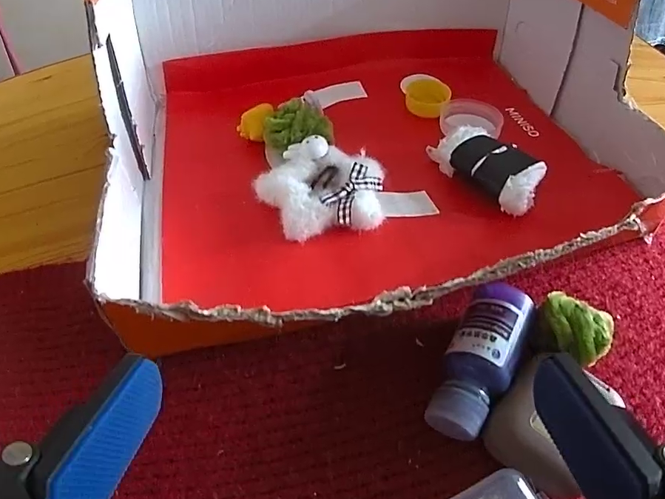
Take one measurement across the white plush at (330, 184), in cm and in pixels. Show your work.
Real size ≈ 6.3 cm
Edge pixels: (258, 197), (384, 175)
Apparent size = √((384 - 258)² + (197 - 175)²) = 128 px
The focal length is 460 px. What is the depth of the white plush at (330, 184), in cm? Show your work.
Depth = focal length × real size / apparent size = 460 × 6.3 / 128 = 22.6 cm
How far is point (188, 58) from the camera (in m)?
0.278
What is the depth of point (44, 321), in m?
0.171
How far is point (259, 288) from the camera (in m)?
0.184
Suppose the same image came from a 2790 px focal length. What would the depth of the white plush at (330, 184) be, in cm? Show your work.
Depth = focal length × real size / apparent size = 2790 × 6.3 / 128 = 137.3 cm
